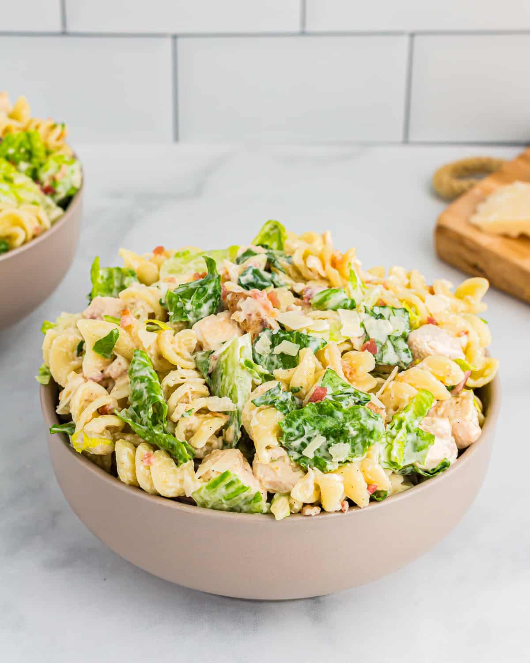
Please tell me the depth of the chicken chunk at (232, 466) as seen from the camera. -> 514 millimetres
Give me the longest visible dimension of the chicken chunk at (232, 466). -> 27 millimetres
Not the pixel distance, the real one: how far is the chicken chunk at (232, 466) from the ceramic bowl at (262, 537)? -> 30 millimetres
